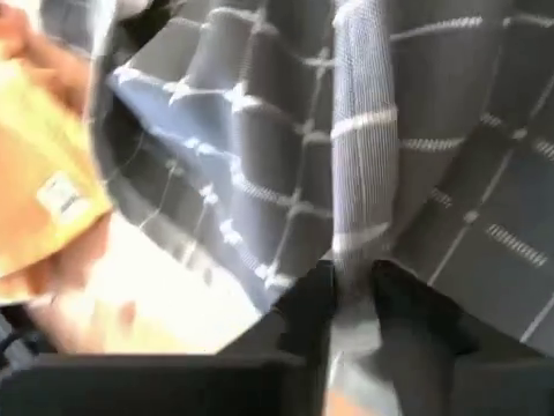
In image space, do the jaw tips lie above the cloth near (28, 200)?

no

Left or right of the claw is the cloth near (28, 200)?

left

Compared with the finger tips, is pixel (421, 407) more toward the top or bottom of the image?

bottom

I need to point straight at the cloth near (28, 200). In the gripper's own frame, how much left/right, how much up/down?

left by 21.5 centimetres, then down by 2.6 centimetres

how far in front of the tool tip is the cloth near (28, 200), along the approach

14.9 centimetres

